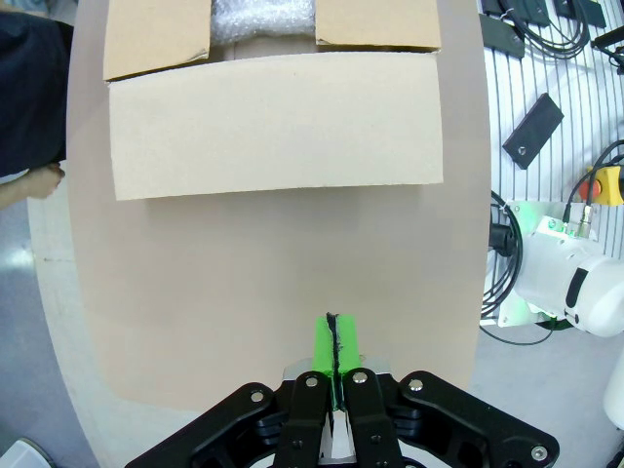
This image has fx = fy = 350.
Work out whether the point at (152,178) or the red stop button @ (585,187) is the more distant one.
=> The red stop button @ (585,187) is more distant.
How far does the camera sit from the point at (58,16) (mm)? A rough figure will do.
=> Roughly 1164mm.
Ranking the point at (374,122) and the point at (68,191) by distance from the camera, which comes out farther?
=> That would be the point at (68,191).
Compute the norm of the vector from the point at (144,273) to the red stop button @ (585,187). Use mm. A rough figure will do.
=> Roughly 767mm in a straight line.
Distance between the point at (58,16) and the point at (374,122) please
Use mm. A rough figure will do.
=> Somewhere around 1838mm.
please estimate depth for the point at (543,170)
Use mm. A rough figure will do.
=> That's 544mm.
